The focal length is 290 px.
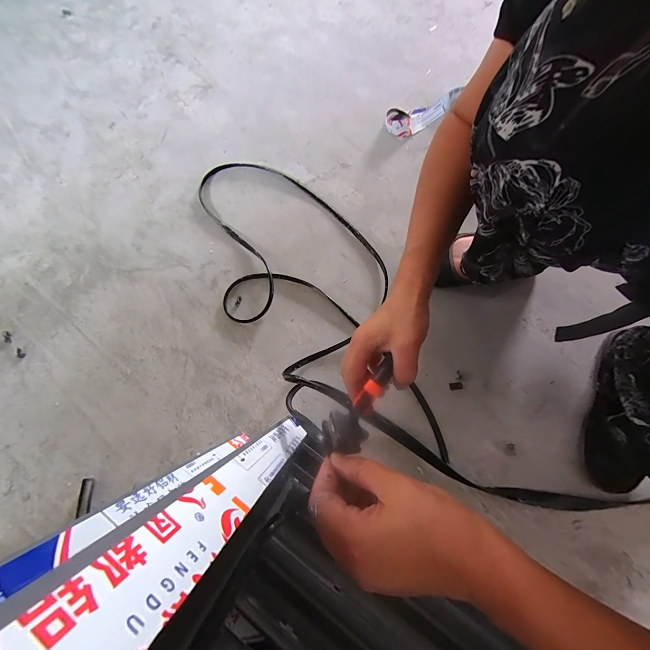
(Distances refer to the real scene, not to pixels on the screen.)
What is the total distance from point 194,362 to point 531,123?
1.677ft

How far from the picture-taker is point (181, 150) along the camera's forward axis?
631 mm

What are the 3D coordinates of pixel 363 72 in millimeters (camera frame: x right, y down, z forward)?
(87, -574, 669)

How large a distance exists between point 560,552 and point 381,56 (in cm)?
100.6

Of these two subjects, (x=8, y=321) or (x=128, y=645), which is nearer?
(x=128, y=645)

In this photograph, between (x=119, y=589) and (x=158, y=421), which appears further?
(x=158, y=421)

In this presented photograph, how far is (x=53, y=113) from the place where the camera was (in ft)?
2.220

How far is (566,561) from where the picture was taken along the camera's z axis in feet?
1.390

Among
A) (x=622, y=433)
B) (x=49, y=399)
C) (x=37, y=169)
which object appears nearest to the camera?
(x=622, y=433)

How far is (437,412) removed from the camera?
481mm

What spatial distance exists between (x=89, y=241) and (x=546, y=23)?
2.351ft

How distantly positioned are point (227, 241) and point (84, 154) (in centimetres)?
40.2

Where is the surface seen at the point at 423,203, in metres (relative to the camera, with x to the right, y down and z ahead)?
(0.109, -0.135, 0.328)

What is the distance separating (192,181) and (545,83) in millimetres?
637

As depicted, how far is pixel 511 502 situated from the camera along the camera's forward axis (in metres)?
0.439

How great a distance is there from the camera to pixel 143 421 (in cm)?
47.9

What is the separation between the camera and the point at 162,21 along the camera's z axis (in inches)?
28.50

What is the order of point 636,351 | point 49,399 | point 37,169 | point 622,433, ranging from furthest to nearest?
1. point 37,169
2. point 49,399
3. point 636,351
4. point 622,433

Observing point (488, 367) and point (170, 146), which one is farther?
point (170, 146)

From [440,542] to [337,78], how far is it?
842 millimetres

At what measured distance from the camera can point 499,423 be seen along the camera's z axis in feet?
1.559

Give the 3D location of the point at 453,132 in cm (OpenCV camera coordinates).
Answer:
(13.9, -20.9, 31.9)

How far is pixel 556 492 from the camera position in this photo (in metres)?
0.446
